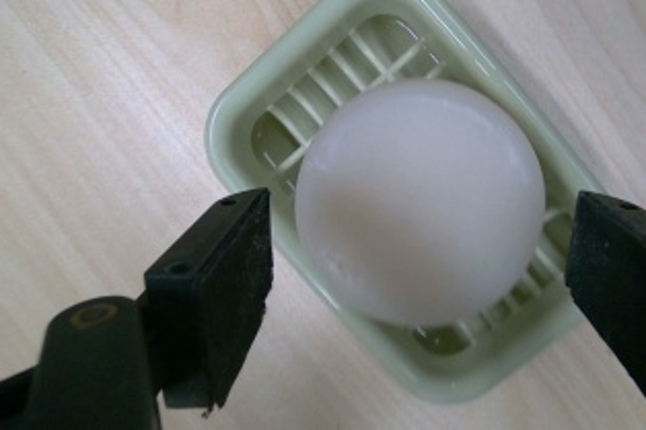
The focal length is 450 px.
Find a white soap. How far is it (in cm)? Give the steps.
Pixel: (418, 200)
Endpoints: (358, 94), (481, 310)
Size in pixels = √((481 − 358)² + (310 − 94)²) = 249 px
Physical size ≈ 6.4 cm
Distance = focal length × physical size / size in pixels = 450 × 6.4 / 249 = 11.6 cm
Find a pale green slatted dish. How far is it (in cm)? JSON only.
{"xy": [249, 108], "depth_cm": 13.4}
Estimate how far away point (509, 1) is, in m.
0.152
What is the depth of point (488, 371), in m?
0.137
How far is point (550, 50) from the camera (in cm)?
15.3
